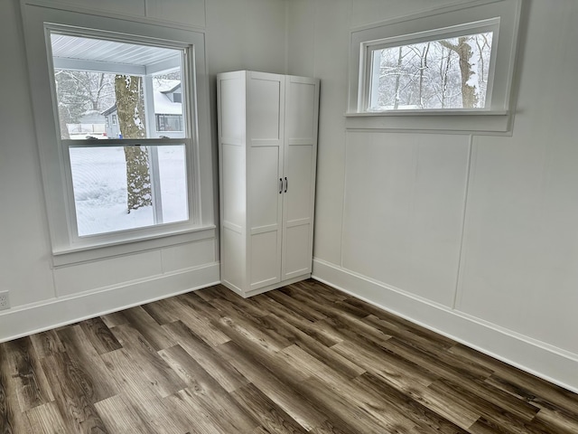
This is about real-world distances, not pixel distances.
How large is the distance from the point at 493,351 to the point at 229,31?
3257mm

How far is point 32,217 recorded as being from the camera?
8.80 ft

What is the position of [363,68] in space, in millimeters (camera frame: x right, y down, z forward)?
(617, -1230, 3191)

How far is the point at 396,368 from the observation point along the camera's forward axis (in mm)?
2475

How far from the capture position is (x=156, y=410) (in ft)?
6.80

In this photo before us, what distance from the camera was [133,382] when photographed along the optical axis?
7.52 feet

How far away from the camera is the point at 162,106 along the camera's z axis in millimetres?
3176

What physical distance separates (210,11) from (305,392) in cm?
301

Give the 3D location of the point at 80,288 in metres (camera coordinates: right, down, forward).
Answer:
(-1.60, 0.55, 2.96)

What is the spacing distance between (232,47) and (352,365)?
2.78 m

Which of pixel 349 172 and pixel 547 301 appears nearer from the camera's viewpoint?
pixel 547 301

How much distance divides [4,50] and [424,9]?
277cm

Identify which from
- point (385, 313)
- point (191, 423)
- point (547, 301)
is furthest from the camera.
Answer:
point (385, 313)

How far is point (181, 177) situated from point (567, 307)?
9.67 feet

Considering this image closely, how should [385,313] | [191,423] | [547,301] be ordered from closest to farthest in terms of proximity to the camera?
[191,423]
[547,301]
[385,313]

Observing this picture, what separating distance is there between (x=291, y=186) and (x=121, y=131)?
148 cm

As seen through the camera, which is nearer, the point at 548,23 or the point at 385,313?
the point at 548,23

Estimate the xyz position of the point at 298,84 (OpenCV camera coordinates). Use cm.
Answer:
(8, -116, 338)

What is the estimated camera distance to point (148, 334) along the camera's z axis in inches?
111

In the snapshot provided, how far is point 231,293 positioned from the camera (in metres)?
3.53

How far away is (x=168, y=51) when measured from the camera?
10.3 feet

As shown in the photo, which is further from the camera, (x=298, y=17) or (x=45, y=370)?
(x=298, y=17)

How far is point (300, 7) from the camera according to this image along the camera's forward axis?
3.57 m
